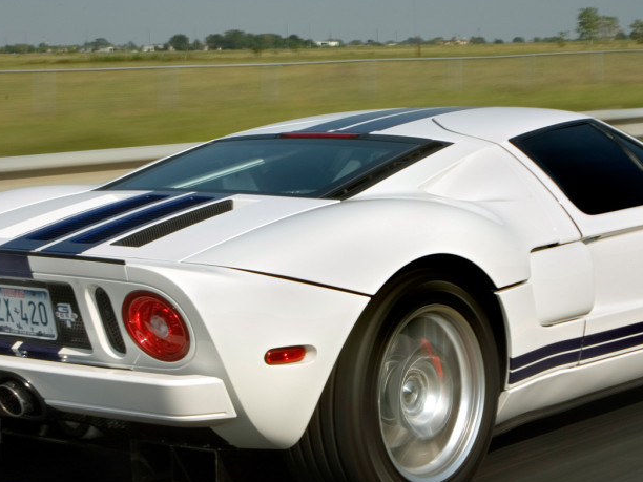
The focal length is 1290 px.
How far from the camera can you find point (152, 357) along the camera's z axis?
3553mm

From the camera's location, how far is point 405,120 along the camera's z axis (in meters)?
4.94

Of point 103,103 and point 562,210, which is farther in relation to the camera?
point 103,103

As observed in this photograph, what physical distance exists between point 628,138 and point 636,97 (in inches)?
933

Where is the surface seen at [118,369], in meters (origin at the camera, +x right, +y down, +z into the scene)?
(-0.57, 0.36, 3.61)

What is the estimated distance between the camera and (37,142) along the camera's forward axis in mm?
20002

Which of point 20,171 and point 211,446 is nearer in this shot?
point 211,446

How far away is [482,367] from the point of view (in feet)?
13.7

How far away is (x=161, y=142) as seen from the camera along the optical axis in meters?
19.6

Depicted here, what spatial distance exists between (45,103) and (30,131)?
363cm

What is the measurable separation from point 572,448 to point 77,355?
1944 mm

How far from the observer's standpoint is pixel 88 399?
3632 millimetres

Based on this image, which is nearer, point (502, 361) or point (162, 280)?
point (162, 280)

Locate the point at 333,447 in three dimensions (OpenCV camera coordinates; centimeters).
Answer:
(4, 60, 373)

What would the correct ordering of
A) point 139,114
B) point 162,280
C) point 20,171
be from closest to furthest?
point 162,280 → point 20,171 → point 139,114

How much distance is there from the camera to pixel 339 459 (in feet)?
12.3

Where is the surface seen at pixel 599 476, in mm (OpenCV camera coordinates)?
(941, 797, 4347)

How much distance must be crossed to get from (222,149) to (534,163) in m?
1.22

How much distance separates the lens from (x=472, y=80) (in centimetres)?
3377

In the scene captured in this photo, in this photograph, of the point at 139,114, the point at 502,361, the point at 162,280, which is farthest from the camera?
the point at 139,114

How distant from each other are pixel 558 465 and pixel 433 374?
27.9 inches

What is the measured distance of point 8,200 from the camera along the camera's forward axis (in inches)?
181

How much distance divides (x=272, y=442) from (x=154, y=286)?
1.83 feet
